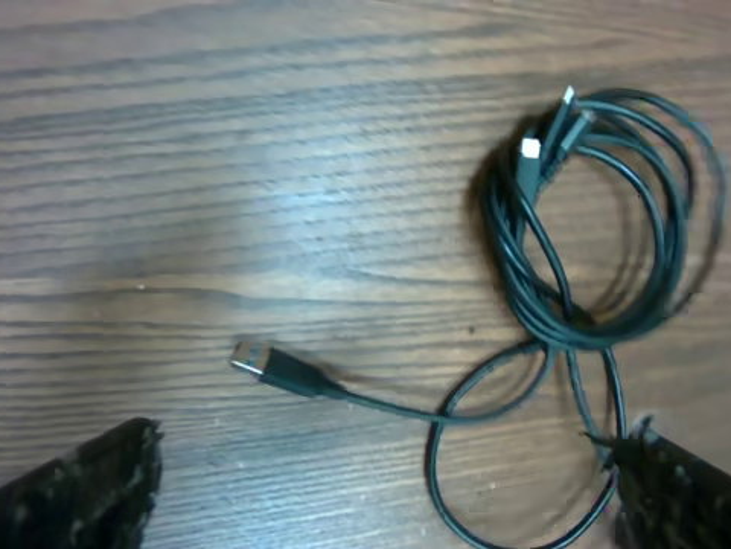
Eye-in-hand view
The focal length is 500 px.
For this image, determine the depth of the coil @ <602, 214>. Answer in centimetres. 26.3cm
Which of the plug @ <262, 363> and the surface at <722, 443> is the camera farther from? the surface at <722, 443>
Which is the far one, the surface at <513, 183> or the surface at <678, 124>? the surface at <678, 124>
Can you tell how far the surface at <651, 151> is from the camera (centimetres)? 25.4cm
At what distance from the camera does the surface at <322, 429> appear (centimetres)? 22.9cm
